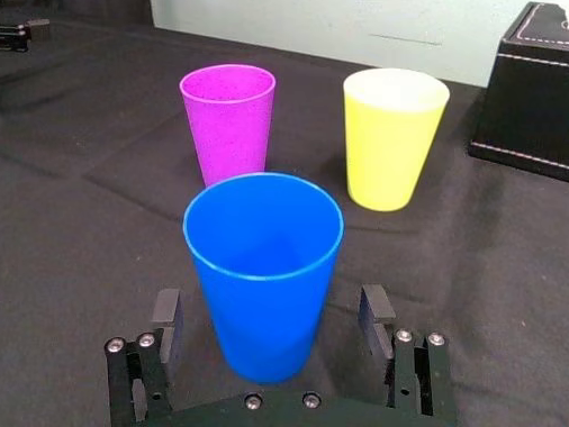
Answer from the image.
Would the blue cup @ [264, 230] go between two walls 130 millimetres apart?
yes
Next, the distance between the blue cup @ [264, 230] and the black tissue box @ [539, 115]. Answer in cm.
23.2 centimetres
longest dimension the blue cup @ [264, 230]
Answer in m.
0.090 metres
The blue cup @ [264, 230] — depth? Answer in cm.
21.7 centimetres
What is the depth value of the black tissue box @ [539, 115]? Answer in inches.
12.3 inches
